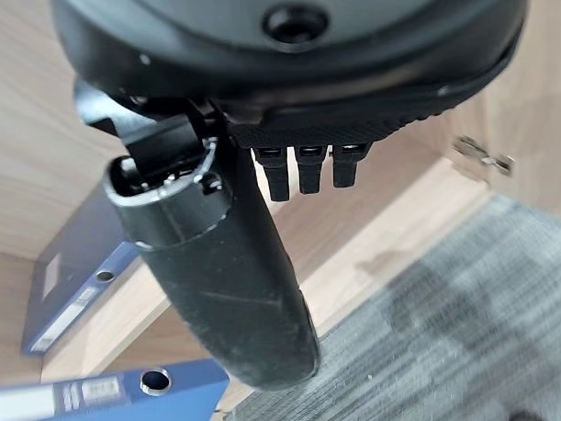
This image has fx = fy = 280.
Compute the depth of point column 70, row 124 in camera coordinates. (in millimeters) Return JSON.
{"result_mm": 430}
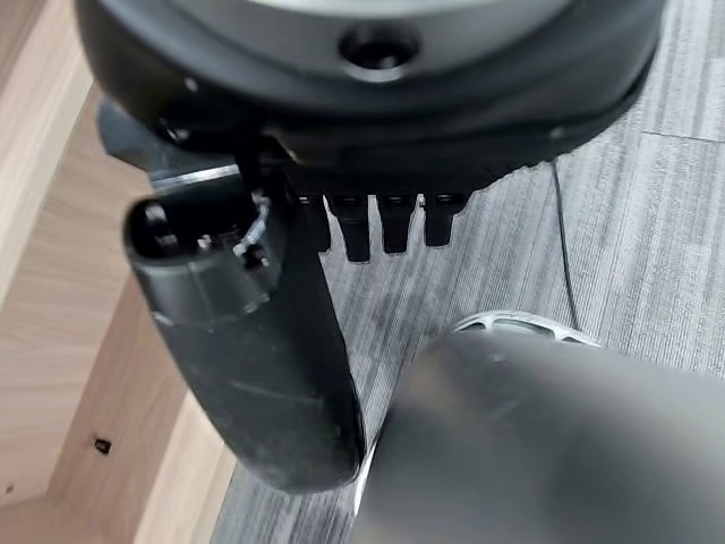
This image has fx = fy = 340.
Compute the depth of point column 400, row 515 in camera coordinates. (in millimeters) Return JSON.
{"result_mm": 95}
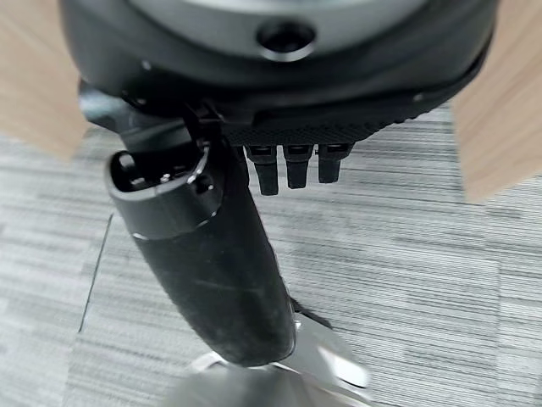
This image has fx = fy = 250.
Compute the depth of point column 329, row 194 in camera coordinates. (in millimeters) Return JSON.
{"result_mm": 556}
